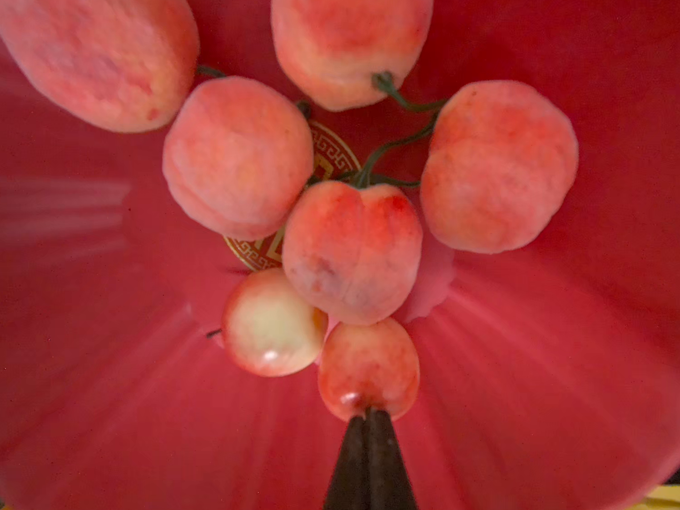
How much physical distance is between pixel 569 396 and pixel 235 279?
0.126 m

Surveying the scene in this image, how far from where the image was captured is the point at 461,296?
0.115 meters

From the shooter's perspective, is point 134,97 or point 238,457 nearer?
point 134,97

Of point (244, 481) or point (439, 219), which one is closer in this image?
point (439, 219)

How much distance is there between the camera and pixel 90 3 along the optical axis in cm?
7.2

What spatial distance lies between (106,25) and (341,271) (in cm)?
7.4

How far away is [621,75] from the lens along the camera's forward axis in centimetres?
6.6

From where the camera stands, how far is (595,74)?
7.0 cm

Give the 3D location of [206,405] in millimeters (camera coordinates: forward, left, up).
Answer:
(135, 56, -59)

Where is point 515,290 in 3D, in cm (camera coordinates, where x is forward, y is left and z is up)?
(10.0, -6.1, -1.2)

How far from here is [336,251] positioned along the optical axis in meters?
0.080

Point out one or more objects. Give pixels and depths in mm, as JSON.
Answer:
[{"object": "small glossy fruit", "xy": [368, 368], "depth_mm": 94}]

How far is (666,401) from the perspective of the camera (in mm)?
71

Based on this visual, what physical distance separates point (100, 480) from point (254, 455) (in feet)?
0.175

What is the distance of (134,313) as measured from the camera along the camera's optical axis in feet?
0.434

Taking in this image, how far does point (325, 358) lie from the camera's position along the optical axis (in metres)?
0.103

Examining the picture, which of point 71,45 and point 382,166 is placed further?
point 382,166

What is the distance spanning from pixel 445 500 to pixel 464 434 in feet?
0.069
